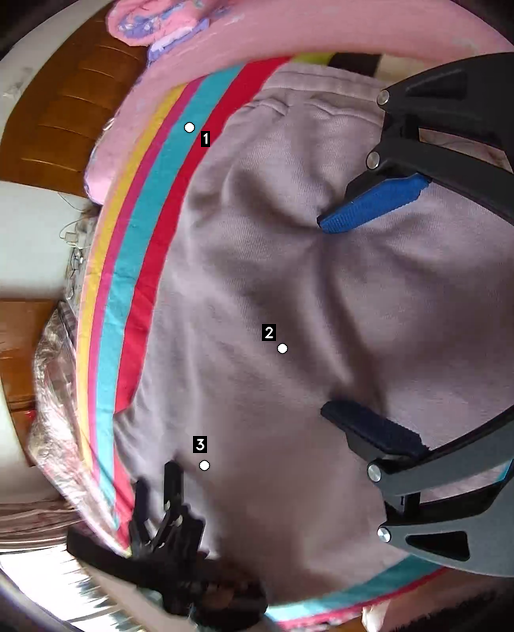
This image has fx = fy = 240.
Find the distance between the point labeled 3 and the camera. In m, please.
~0.159 m.
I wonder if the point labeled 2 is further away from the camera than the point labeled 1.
Nope.
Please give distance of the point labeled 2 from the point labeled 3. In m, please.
~0.120 m.
